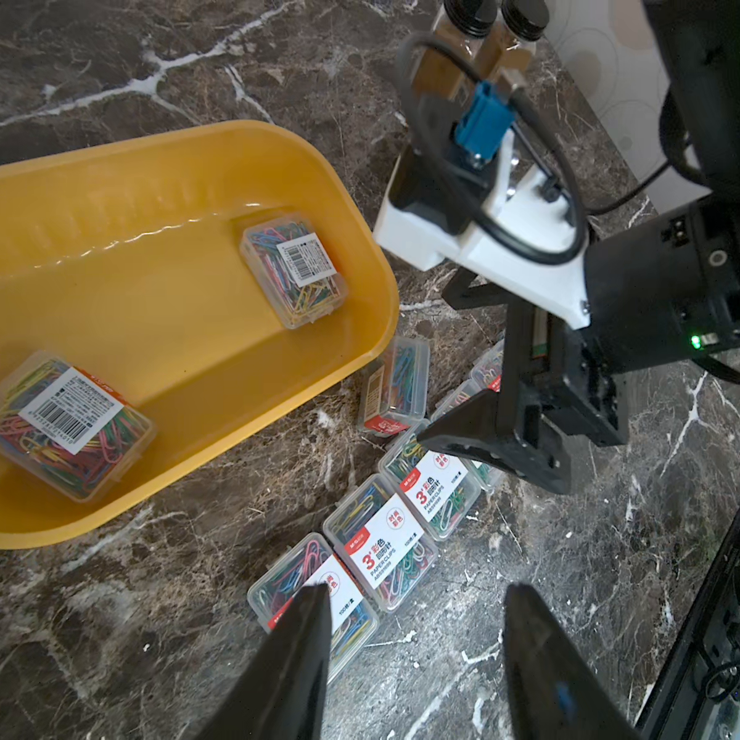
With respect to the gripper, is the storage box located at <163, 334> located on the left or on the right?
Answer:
Should be left.
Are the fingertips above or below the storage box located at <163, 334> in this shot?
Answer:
In the shot, the fingertips are below the storage box located at <163, 334>.
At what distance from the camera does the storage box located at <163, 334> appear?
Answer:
I'd estimate 265 mm.
